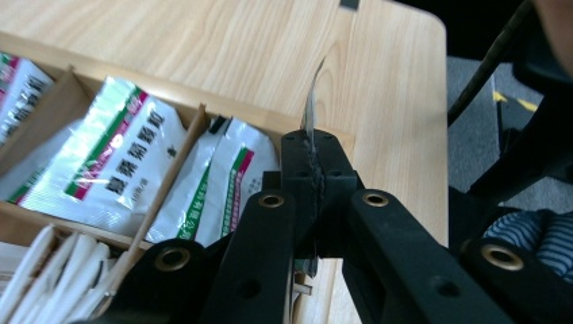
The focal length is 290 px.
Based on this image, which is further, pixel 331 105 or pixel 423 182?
pixel 331 105

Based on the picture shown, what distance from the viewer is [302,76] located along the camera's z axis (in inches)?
10.50

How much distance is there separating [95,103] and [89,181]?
0.124 ft

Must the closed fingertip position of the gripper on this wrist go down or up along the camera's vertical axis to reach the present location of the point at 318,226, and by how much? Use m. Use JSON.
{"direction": "down", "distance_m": 0.018}

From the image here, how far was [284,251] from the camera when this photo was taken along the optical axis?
0.061 m

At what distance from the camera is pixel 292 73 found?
0.267 meters

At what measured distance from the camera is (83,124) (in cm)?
13.0

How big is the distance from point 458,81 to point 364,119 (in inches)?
46.16

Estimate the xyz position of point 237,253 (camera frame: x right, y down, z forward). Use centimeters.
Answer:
(-1.0, 1.9, 6.1)

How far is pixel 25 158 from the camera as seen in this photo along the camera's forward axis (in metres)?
0.134

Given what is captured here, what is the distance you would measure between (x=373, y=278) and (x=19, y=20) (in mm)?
339

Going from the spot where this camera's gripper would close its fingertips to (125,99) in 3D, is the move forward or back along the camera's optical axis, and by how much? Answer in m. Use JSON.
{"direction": "forward", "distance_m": 0.029}

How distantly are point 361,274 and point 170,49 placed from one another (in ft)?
0.839

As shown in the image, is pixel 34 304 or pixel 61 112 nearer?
pixel 34 304

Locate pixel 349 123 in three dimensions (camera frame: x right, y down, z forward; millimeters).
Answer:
(53, -33, 250)

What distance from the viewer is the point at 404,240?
64 millimetres

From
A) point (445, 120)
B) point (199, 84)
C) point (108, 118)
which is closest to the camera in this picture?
point (108, 118)

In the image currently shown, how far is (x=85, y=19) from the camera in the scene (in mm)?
261

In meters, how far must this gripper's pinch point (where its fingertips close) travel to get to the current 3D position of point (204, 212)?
0.050

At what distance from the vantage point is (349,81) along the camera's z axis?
0.272m

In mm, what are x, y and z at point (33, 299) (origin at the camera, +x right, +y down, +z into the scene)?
(-95, 51, 110)

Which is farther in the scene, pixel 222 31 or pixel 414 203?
pixel 222 31

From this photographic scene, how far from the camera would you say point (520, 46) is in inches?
11.54

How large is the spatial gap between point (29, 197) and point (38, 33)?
0.213 m

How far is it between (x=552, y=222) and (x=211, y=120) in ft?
1.128

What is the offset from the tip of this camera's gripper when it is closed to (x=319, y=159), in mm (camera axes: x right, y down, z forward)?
(1, -3, -13)

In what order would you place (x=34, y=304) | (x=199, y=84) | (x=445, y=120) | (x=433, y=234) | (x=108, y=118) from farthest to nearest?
(x=445, y=120) → (x=199, y=84) → (x=433, y=234) → (x=108, y=118) → (x=34, y=304)
